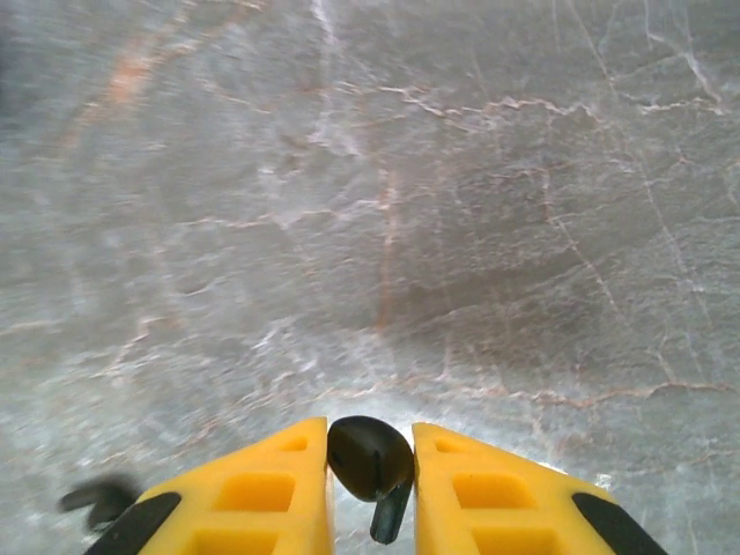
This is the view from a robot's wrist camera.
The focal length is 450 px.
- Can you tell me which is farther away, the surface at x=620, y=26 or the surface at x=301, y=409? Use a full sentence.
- Between the surface at x=620, y=26 and the surface at x=301, y=409, the more distant from the lens is the surface at x=301, y=409.
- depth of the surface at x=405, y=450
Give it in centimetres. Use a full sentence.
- The surface at x=405, y=450 lies at roughly 8.6 cm from the camera.
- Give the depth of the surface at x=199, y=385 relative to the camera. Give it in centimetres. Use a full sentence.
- Looking through the camera, the surface at x=199, y=385 is about 14.0 cm away.
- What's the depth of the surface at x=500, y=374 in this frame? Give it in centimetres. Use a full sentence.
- The surface at x=500, y=374 sits 11.4 cm from the camera.
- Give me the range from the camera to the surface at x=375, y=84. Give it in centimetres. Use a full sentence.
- Measured from the camera, the surface at x=375, y=84 is 11.1 cm away.
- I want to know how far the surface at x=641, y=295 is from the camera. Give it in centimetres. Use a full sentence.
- The depth at the surface at x=641, y=295 is 10.3 cm.
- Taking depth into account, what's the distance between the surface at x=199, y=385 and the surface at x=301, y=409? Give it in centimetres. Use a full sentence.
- The surface at x=199, y=385 and the surface at x=301, y=409 sit about 3.5 cm from each other.
